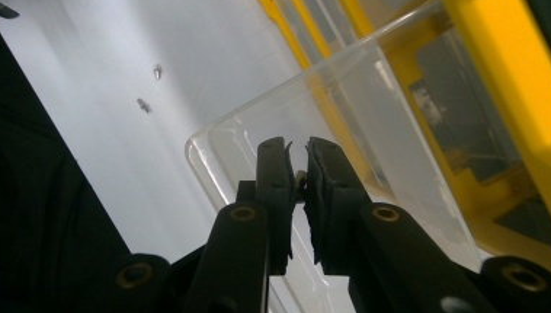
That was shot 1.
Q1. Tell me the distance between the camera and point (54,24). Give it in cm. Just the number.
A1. 38.4

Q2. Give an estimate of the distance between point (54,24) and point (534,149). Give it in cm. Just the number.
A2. 48.3

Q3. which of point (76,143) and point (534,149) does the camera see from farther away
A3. point (76,143)

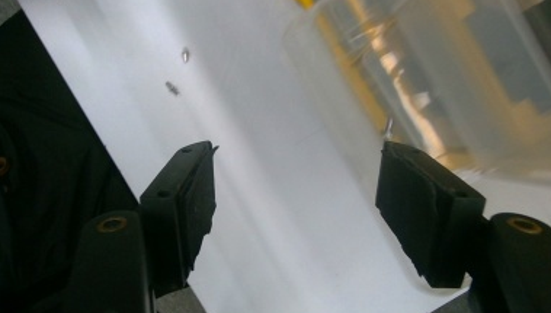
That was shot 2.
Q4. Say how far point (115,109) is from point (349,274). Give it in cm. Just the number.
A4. 37.0

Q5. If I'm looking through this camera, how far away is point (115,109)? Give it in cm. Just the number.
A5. 40.0

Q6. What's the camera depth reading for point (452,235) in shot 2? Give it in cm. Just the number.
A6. 7.4

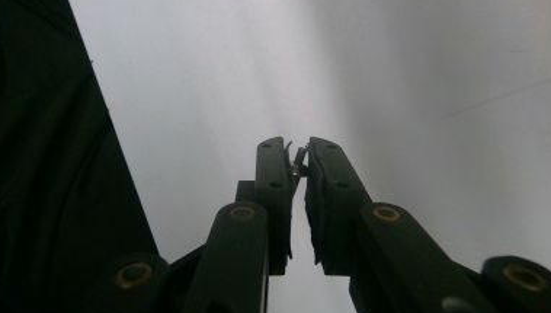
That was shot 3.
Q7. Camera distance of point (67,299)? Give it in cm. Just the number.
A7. 30.4

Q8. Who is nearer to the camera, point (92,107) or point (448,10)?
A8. point (448,10)

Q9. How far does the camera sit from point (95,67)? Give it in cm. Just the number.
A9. 22.6

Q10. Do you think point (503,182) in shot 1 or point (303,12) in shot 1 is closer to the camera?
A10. point (503,182) in shot 1

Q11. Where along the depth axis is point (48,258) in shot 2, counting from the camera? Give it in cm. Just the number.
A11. 43.0

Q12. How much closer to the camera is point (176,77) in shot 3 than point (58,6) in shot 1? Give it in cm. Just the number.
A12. 16.4

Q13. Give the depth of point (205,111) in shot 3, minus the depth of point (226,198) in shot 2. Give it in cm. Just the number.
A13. -18.9

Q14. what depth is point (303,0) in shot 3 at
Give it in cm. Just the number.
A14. 20.4

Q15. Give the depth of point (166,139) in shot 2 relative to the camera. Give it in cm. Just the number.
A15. 40.2

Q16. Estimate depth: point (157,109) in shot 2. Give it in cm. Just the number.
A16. 40.1

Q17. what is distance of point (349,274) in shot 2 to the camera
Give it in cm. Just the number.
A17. 41.1

